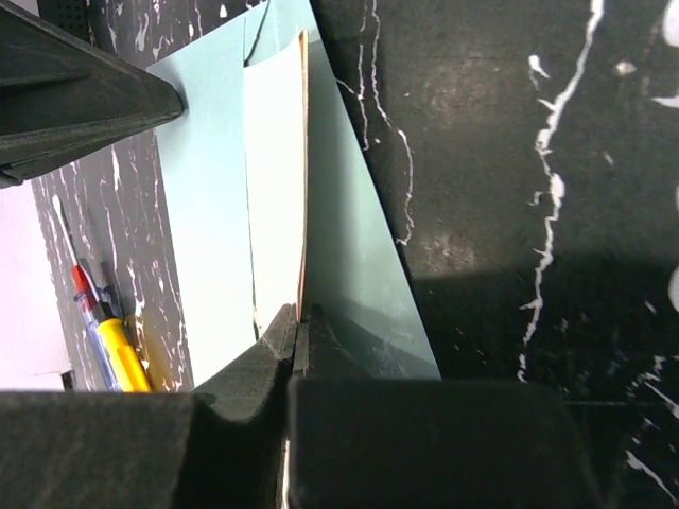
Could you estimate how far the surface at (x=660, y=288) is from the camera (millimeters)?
around 78 millimeters
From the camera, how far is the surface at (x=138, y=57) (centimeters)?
around 22.6 centimeters
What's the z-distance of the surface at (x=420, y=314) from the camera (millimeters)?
around 118 millimeters
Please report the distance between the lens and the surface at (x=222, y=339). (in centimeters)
around 21.4 centimeters
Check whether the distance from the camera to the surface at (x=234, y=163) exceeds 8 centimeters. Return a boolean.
true
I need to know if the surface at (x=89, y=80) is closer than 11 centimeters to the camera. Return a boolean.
false
